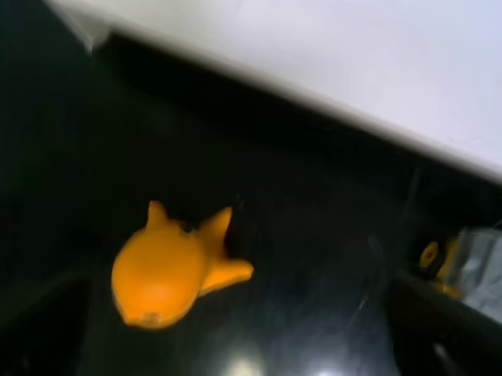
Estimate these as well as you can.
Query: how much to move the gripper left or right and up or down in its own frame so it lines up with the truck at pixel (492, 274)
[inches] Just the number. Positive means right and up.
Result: (+7.8, -3.7)
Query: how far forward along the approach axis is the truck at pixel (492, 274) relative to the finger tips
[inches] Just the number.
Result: 5.1
